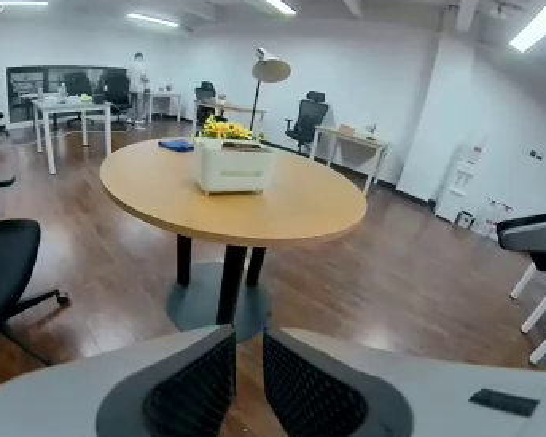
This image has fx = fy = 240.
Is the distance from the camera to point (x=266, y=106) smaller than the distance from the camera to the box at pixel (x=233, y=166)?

No

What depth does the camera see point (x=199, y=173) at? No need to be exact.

~62 cm

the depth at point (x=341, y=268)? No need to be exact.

~172 cm

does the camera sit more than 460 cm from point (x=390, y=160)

No

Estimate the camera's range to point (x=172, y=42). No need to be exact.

~486 cm

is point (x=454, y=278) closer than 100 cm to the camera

No

